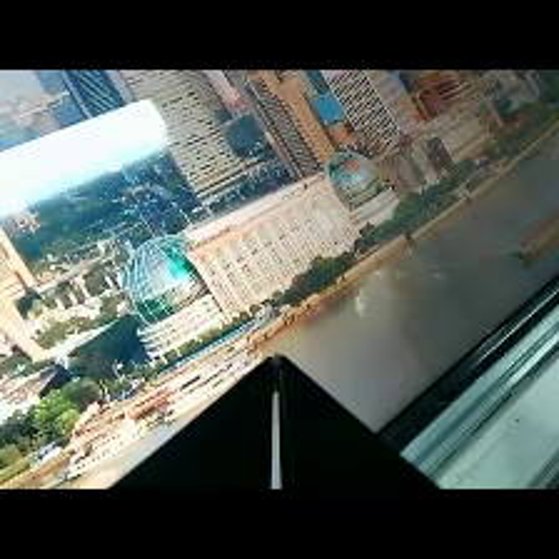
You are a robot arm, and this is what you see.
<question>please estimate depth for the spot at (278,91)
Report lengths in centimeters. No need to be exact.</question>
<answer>approximately 58 centimeters</answer>
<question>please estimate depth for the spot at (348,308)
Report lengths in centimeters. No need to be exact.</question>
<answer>approximately 56 centimeters</answer>
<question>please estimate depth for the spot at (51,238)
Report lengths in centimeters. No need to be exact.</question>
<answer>approximately 46 centimeters</answer>
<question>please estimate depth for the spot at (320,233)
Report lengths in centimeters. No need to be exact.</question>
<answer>approximately 56 centimeters</answer>
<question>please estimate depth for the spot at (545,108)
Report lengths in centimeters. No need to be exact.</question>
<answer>approximately 73 centimeters</answer>
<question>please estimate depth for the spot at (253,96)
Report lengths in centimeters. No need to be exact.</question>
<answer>approximately 56 centimeters</answer>
